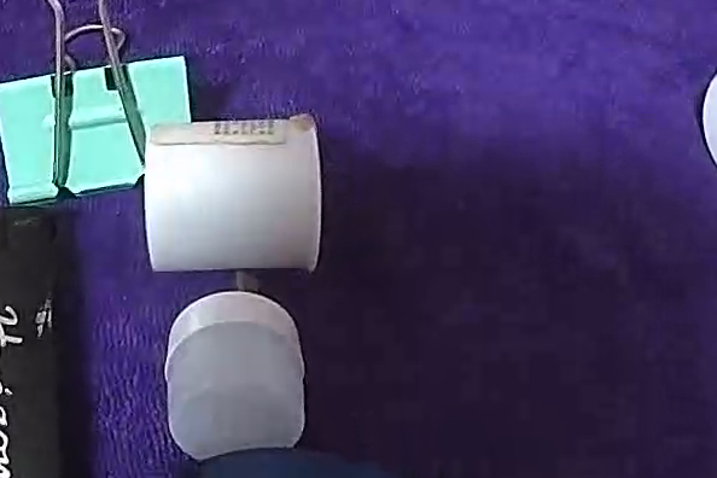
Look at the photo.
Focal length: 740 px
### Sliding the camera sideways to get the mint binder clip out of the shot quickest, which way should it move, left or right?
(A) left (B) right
(B) right

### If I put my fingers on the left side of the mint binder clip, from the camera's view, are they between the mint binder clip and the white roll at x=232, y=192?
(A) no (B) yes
(A) no

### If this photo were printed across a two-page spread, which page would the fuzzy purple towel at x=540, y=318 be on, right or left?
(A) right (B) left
(A) right

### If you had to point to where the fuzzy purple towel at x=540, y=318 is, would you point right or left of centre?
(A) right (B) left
(A) right

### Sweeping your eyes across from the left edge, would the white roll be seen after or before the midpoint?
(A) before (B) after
(A) before

